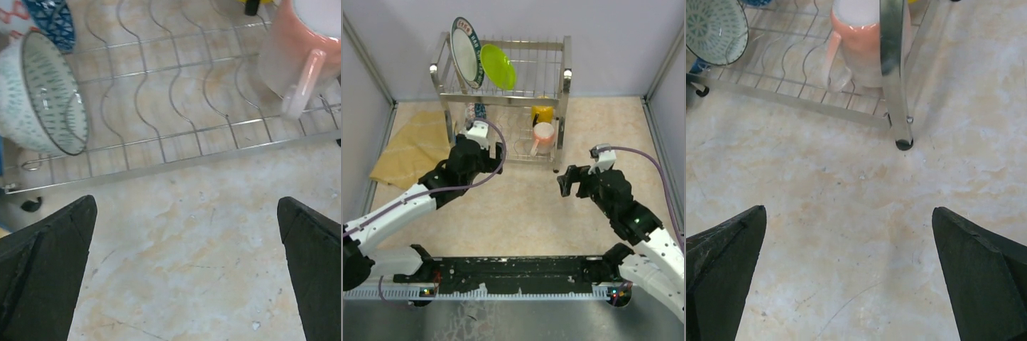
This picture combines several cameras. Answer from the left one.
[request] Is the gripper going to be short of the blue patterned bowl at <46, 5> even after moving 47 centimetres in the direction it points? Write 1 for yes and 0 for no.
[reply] 0
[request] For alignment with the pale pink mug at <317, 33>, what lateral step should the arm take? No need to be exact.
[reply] 11 centimetres to the right or so.
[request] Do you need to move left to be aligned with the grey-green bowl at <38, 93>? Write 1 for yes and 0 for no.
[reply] 1
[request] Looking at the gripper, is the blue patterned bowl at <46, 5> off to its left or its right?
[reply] Left, I think.
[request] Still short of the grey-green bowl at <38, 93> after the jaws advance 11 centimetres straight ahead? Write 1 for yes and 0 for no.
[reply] 1
